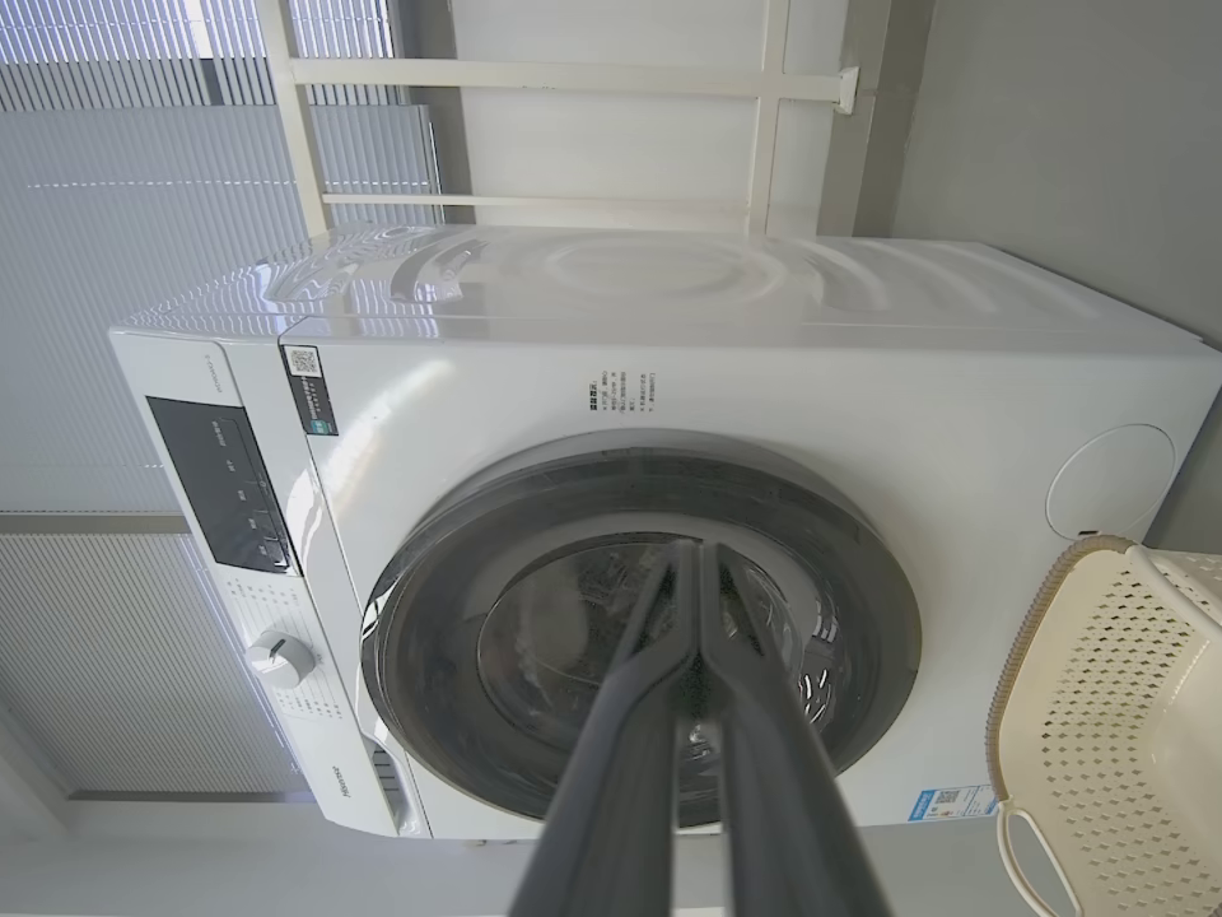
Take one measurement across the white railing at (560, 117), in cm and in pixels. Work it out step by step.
Real size ≈ 75.5 cm
Edge pixels: (280, 117), (777, 117)
Size in pixels = 777 − 280 = 497 px
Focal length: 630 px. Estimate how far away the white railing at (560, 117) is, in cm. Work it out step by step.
Distance from the camera = focal length × real size / size in pixels = 630 × 75.5 / 497 = 95.7 cm
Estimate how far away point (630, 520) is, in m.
0.425
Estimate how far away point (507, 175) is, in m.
1.052
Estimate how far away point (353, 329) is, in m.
0.408
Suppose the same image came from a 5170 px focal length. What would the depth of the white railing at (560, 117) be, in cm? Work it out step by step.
Distance from the camera = focal length × real size / size in pixels = 5170 × 75.5 / 497 = 785.4 cm
